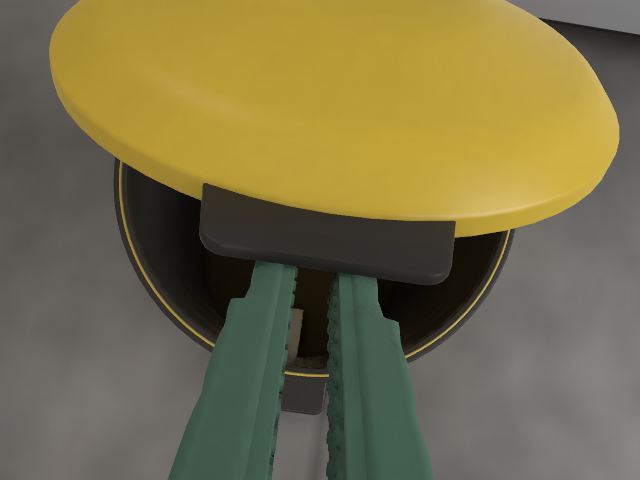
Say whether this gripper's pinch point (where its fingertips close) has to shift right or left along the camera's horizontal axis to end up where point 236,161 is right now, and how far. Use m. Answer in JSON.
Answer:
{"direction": "left", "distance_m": 0.023}

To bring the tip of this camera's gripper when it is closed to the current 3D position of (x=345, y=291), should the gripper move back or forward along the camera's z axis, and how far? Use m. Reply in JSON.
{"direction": "back", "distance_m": 0.027}

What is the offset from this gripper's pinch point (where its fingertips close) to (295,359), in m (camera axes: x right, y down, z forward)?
(-0.022, 0.105, 0.362)

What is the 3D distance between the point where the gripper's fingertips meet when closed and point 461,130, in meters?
0.07

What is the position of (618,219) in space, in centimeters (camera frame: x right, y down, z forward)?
(38.6, -2.6, 71.3)

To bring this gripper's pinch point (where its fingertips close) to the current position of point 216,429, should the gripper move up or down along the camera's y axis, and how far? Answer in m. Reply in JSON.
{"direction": "down", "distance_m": 0.020}

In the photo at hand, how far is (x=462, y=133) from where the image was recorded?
0.569 feet

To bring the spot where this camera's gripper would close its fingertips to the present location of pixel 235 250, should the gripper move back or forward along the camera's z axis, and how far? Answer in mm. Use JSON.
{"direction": "back", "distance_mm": 22}

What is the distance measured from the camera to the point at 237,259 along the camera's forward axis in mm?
643

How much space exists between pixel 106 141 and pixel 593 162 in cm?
16.9

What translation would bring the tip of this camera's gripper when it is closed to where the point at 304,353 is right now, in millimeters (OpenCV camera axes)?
(-16, 119, 460)

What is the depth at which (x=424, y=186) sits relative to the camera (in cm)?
16.6

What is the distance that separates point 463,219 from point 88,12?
0.16m

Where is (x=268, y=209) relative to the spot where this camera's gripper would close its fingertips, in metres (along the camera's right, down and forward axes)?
(-0.013, -0.019, -0.009)

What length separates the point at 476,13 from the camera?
8.94 inches

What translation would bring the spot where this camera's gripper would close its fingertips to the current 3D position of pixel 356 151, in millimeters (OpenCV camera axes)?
(13, -37, -4)

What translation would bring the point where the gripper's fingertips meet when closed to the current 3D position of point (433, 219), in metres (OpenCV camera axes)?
(0.036, -0.016, -0.002)

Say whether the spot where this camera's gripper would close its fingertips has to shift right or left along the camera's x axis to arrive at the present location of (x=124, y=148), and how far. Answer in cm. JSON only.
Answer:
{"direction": "left", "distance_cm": 6.0}

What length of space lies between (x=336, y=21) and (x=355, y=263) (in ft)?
0.32

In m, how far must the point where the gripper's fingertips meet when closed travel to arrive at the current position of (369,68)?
0.07
